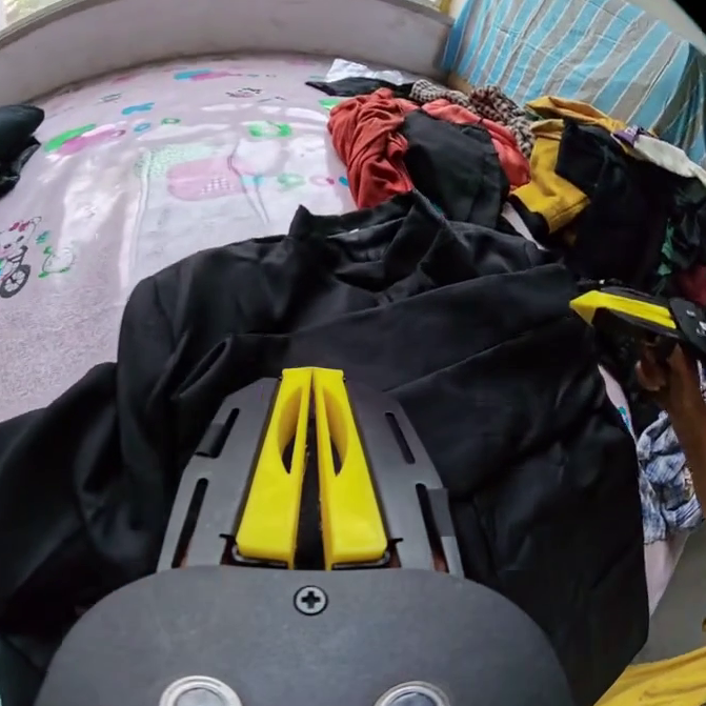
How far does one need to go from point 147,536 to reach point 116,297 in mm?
256

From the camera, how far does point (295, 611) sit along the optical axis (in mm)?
40

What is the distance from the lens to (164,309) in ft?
0.653

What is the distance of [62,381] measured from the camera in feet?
0.641

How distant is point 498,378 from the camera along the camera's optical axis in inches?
11.59

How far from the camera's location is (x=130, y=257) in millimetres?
281

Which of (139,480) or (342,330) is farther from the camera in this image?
(342,330)

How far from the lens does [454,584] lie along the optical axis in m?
0.048

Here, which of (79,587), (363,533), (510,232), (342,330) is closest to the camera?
(363,533)

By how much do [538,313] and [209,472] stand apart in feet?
1.279

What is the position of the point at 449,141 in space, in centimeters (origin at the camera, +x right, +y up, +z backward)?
(20.7, 41.6, -49.7)

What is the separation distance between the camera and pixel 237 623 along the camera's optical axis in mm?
36

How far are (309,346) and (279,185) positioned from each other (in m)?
0.304

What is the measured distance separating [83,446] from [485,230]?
1.619 ft

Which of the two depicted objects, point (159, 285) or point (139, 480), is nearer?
point (139, 480)

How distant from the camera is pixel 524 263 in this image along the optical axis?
1.241 feet

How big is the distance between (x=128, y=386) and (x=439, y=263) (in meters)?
0.332

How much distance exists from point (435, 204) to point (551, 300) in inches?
9.36

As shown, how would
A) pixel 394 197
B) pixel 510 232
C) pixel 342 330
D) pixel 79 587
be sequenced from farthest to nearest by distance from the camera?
pixel 510 232, pixel 394 197, pixel 342 330, pixel 79 587

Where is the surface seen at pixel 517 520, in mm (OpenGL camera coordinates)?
(171, -160, -245)

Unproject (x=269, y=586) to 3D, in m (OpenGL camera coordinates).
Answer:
(-0.014, -0.044, -0.044)

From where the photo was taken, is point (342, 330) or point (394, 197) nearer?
point (342, 330)

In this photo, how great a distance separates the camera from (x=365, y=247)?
0.350 m
